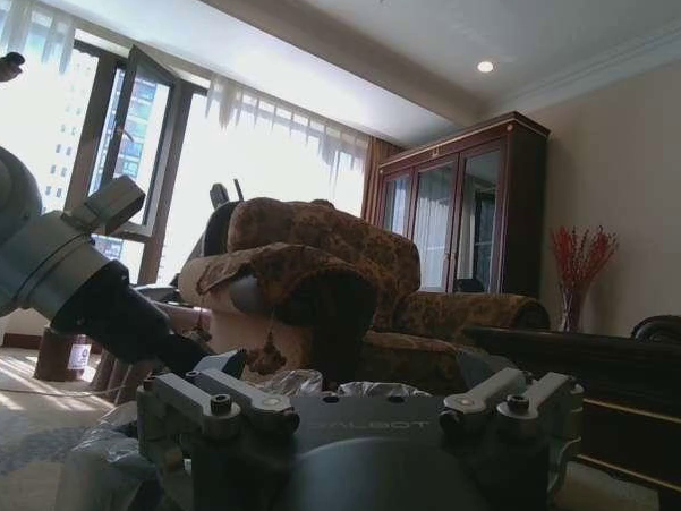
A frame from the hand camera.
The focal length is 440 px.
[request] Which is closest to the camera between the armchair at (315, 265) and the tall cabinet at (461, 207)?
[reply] the armchair
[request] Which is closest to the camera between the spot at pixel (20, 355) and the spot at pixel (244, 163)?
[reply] the spot at pixel (20, 355)
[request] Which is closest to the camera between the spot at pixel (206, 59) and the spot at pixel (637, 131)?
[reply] the spot at pixel (637, 131)
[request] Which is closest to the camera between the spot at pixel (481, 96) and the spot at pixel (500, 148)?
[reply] the spot at pixel (500, 148)
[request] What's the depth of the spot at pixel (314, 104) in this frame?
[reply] around 12.7 ft
